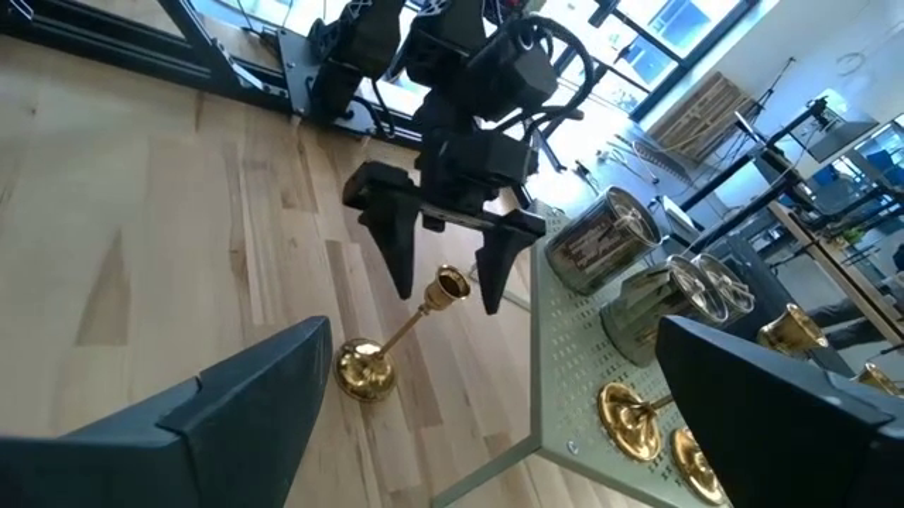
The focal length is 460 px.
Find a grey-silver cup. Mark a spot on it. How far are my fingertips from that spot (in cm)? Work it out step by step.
Where the fingertips would meet: pixel (505, 332), depth ≈ 10.9 cm
Grey-silver cup: pixel (610, 234), depth ≈ 42.9 cm
Ahead = object depth − fingertip depth = 42.9 − 10.9 = 32.0 cm
Right of the fingertips ≈ 13.0 cm
Down from the fingertips ≈ -3.7 cm
Distance = √(ahead² + right² + down²) = √(32.0² + 13.0² + (-3.7)²) = 34.7 cm
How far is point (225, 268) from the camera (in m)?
0.438
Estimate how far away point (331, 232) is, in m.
0.547
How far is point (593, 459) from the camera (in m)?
0.339
